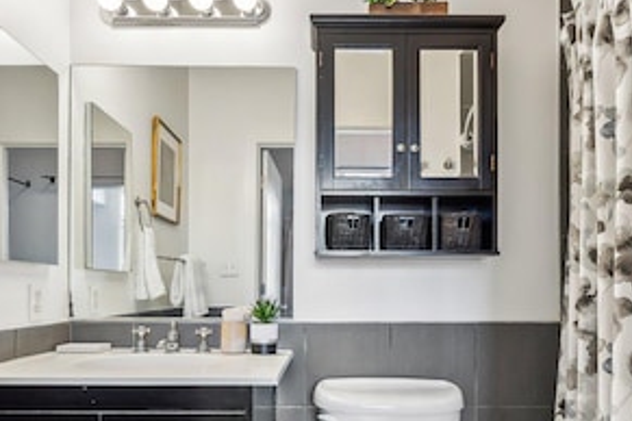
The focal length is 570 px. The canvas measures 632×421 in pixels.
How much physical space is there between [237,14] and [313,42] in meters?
0.30

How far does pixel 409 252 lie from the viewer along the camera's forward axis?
1.99 meters

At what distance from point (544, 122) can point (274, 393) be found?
54.9 inches

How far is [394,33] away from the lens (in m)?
2.07

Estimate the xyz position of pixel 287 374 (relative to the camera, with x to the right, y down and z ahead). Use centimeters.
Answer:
(-10, 62, 202)

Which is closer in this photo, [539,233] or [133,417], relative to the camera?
[133,417]

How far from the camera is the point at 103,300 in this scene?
2078 millimetres

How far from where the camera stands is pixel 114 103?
2.20 meters

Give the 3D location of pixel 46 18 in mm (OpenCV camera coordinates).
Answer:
(-913, -628, 2085)

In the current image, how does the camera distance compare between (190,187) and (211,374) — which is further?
(190,187)

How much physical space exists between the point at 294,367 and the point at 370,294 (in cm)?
39

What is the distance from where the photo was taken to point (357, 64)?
2068 mm

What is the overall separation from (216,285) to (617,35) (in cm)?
147

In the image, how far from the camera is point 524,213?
2.11 m

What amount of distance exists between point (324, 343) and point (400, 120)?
84 cm

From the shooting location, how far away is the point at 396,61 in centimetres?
206

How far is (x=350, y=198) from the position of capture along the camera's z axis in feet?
6.84

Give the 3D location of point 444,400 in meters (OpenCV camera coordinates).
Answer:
(0.42, 0.63, 1.77)

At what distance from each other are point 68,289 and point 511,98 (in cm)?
178

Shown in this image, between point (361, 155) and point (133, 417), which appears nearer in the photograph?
point (133, 417)

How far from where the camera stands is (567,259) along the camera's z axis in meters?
1.83
